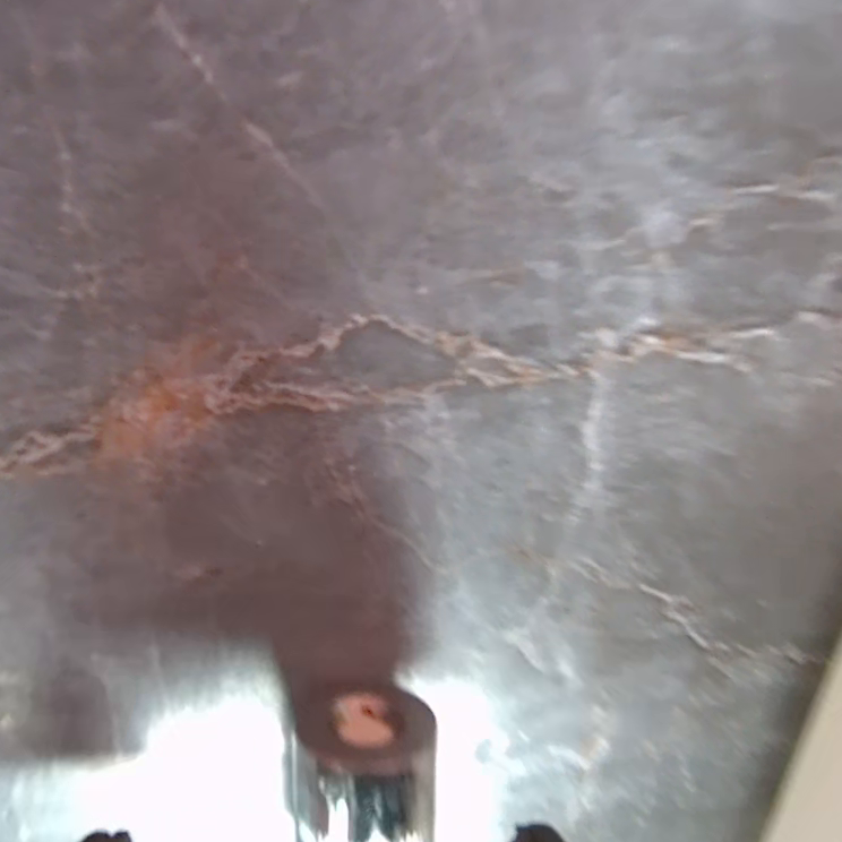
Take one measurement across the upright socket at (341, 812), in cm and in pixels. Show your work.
Physical span ≈ 1.9 cm
Edges: (289, 811), (435, 814)
Span in the image = sqrt((435 - 289)^2 + (814 - 811)^2) = 146 px
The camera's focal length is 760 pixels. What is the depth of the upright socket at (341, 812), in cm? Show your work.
Distance = focal length * physical span / span in the image = 760 * 1.9 / 146 = 9.9 cm
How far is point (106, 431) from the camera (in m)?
0.099
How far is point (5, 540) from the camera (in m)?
0.100
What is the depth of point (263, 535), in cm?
10.6
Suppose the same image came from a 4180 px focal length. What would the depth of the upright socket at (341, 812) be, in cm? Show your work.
Distance = focal length * physical span / span in the image = 4180 * 1.9 / 146 = 54.4 cm
